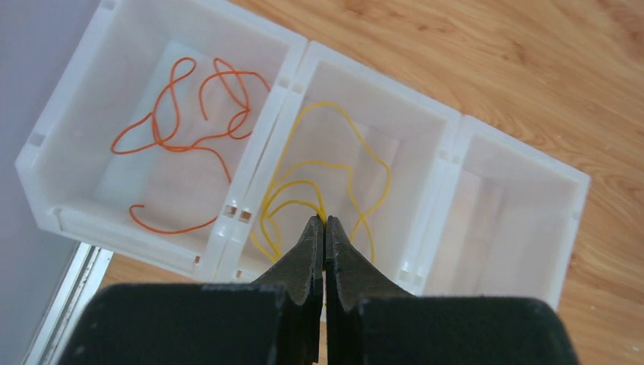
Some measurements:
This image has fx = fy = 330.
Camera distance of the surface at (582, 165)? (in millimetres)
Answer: About 352 mm.
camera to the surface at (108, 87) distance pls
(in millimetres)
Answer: 213 mm, roughly.
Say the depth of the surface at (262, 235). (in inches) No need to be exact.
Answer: Looks like 11 in.
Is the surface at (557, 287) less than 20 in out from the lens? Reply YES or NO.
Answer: YES
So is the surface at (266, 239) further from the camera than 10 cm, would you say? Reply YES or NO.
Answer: YES
